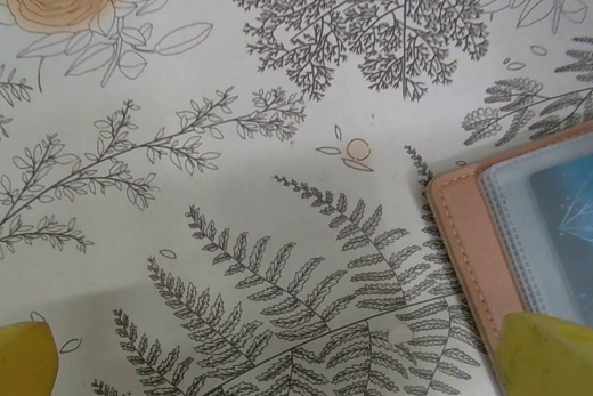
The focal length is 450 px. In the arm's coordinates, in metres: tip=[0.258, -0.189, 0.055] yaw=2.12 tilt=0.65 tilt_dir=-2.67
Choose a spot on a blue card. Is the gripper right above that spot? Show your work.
Blue card: pixel (581, 194)
Where the gripper would land: (267, 318)
Gap right in the image: about 0.095 m
Gap up in the image: about 0.035 m
Image right, in the arm's axes = (cos(yaw), sin(yaw)) = (cos(2.12), sin(2.12)) = (-0.522, 0.853)
Image up, in the arm's axes = (-sin(yaw), cos(yaw)) = (-0.853, -0.522)
Move = gap right * image right + gap up * image up = 0.095 * (-0.522, 0.853) + 0.035 * (-0.853, -0.522) = (-0.079, 0.063) m
Target = tip + move = (0.258, -0.189) + (-0.079, 0.063) = (0.179, -0.126) m
Distance to move = sqrt((-0.079)^2 + 0.063^2) = 0.101 m
Lined up (within 0.02 m)? 0.101 >= 0.02, so no
